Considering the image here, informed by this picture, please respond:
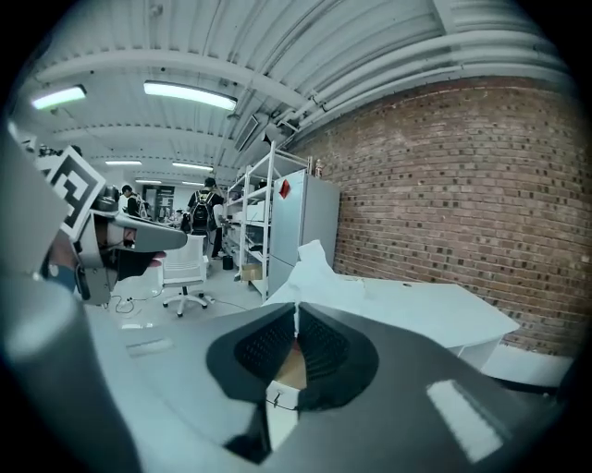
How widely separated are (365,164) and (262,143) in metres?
2.048

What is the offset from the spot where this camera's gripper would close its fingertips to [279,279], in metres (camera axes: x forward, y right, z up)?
(1.320, -0.182, -0.426)

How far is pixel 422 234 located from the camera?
2.985ft

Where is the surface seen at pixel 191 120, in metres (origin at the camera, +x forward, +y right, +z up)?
(1.797, -1.968, 2.116)

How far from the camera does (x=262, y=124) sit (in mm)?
1881

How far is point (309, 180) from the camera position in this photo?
1.151 metres

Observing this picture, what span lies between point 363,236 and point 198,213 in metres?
2.303

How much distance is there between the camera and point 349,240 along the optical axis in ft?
4.773

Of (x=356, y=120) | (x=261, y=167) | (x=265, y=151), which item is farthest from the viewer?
(x=265, y=151)

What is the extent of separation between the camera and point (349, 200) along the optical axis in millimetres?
1451

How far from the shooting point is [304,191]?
1.165 meters

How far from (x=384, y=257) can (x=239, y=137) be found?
301.8 centimetres

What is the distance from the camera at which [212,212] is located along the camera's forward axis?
201.8 cm

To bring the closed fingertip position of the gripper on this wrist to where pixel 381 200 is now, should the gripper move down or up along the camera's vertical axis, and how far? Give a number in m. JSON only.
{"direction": "up", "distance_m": 0.363}

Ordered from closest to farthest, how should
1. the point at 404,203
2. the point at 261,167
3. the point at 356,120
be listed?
the point at 404,203 < the point at 356,120 < the point at 261,167

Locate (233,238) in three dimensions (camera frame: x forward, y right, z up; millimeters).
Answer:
(2697, -1305, -97)

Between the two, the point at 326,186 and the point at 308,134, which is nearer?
the point at 326,186

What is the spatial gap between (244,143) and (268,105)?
917 mm

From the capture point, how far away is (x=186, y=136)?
2.175m

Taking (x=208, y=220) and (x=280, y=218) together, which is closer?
(x=280, y=218)

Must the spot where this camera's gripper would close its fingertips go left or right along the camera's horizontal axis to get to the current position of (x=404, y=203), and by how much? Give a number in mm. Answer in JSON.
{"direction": "right", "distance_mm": 920}

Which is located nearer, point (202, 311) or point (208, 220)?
point (202, 311)

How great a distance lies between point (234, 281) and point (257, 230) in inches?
36.03

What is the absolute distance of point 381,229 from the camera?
118.7 cm

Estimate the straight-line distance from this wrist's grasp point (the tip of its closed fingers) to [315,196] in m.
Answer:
1.190

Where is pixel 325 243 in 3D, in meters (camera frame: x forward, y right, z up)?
(1.370, 0.271, -0.093)

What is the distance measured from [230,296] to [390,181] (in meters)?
2.184
